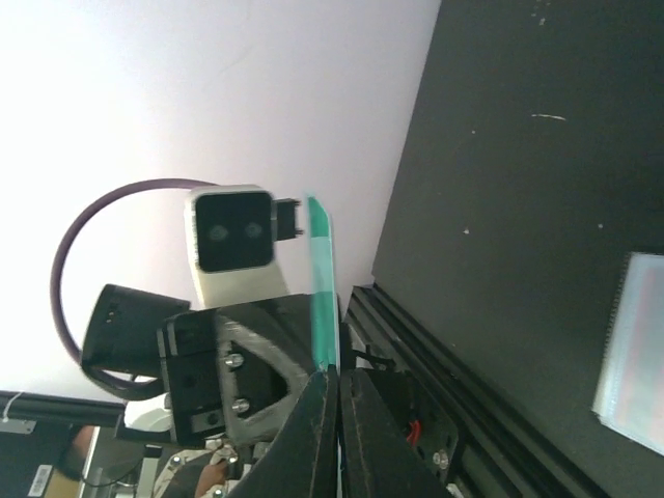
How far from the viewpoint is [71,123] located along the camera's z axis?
1.966 ft

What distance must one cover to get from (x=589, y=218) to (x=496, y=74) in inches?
8.55

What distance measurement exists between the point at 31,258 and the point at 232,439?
24.22 inches

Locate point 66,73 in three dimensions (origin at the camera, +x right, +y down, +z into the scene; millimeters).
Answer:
(-379, -258, 584)

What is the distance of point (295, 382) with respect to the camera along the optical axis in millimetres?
152

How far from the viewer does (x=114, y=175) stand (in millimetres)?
628

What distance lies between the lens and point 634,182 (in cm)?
24.2

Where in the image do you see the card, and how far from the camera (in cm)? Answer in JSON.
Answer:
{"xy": [324, 291], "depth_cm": 13.3}

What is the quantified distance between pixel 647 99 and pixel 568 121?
6.1 centimetres

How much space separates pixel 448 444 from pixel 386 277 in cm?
27.9

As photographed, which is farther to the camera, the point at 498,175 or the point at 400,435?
the point at 498,175

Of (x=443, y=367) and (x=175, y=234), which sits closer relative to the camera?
(x=443, y=367)

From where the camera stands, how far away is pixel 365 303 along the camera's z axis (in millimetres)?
646

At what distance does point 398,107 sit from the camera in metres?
0.683

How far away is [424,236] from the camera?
0.504m

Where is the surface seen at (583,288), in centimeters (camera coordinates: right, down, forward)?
(16.7, 2.5, 26.2)

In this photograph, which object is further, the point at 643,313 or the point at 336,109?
the point at 336,109

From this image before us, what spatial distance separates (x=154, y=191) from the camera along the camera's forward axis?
0.638 metres
